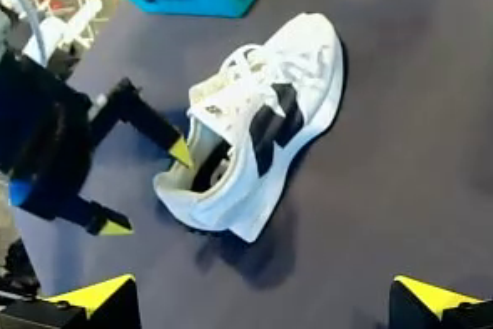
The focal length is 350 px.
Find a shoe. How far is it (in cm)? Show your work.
Pixel: (273, 96)
Opposite edges: (200, 85), (299, 149)
Size in pixels = sqrt((299 - 200)^2 + (149 - 85)^2) = 118 px
Real size ≈ 12.7 cm
Depth = focal length * real size / size in pixels = 350 * 12.7 / 118 = 37.7 cm
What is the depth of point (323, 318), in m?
0.312
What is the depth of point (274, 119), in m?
0.352
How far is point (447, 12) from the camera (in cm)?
36.7
